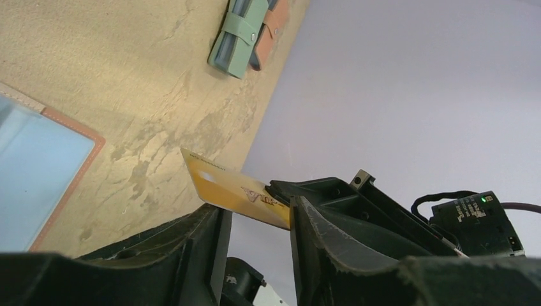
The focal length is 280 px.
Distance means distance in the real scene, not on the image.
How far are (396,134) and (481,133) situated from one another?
0.631 ft

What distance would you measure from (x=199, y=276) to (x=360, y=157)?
0.647 m

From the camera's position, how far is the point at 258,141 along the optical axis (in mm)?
731

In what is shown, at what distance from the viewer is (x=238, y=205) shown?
13.2cm

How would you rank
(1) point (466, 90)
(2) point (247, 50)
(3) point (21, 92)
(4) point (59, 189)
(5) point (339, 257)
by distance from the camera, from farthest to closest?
(1) point (466, 90) → (2) point (247, 50) → (4) point (59, 189) → (3) point (21, 92) → (5) point (339, 257)

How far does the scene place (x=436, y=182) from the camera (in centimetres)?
65.7

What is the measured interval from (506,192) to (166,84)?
0.754 metres

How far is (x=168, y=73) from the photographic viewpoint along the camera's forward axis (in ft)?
0.888

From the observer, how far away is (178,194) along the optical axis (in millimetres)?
406

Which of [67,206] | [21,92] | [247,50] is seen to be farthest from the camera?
[247,50]

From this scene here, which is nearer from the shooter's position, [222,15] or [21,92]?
[21,92]

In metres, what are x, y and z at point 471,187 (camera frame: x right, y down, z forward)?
(0.466, 0.077, 0.644)

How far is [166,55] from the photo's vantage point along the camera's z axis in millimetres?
257

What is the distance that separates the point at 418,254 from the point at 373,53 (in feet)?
2.068

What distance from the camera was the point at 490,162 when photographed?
640 millimetres

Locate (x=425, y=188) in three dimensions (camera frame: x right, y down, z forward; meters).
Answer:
(0.365, 0.082, 0.661)

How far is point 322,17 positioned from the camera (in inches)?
28.41

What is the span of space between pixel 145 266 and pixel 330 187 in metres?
0.185

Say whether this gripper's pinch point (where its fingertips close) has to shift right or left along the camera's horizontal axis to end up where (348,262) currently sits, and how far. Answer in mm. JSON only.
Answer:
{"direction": "right", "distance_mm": 25}

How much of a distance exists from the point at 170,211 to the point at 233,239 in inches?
14.71

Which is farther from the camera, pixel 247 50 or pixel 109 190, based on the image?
pixel 247 50

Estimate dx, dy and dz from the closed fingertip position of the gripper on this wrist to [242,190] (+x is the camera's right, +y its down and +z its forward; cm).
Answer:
(-1.0, -0.5, 0.4)

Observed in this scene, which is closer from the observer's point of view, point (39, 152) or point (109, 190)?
point (39, 152)

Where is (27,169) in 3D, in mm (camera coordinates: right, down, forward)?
(-149, 9, 165)

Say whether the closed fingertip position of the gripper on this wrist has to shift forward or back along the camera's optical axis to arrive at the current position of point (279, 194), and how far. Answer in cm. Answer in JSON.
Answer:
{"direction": "forward", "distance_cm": 3.1}

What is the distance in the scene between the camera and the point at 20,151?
15.7 cm

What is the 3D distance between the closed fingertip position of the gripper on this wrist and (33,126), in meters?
0.139
